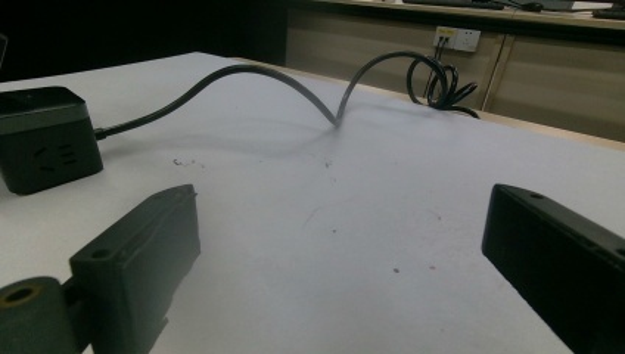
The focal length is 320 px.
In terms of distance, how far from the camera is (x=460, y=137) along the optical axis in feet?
1.11

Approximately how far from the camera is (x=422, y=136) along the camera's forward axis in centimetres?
33.8

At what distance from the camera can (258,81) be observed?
48.6cm

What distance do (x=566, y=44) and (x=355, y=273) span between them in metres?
1.40

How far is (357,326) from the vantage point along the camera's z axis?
15.0 cm

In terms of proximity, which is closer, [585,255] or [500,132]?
[585,255]

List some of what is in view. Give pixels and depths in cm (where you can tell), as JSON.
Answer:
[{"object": "cord", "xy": [295, 84]}, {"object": "power cube", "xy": [47, 136], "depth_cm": 21.7}, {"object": "wall socket", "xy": [456, 37], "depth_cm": 128.2}]

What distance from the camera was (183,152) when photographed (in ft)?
0.95

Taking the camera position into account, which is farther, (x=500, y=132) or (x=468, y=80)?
(x=468, y=80)

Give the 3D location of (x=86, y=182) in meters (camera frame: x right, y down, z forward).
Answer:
(-0.172, 0.004, 0.243)

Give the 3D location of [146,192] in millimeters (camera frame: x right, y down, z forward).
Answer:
(-122, 12, 235)

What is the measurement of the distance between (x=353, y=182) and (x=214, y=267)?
0.419 ft

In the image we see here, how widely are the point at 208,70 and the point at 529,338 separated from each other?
1.766ft

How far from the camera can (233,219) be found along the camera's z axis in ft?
0.70

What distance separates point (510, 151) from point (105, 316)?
0.35 metres

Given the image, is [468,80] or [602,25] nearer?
[602,25]

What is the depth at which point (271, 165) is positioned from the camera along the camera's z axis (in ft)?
0.90

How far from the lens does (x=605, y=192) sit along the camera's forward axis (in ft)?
0.85
